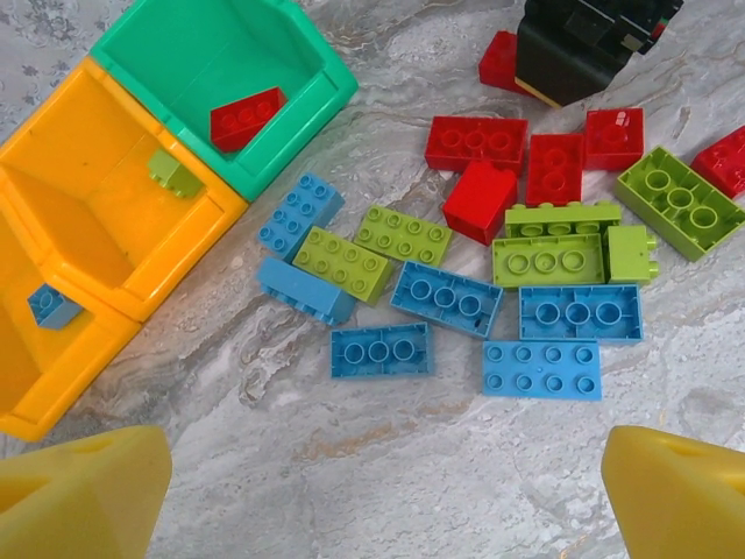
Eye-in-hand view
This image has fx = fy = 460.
the red brick near [247, 117] lateral offset from jaws	110mm left
closer object to fingertips the blue brick near [380, 351] vs the green bin near [326, 87]	the blue brick
forward gap from the gripper tips along the gripper's pointing direction to the red brick near [247, 117]	316mm
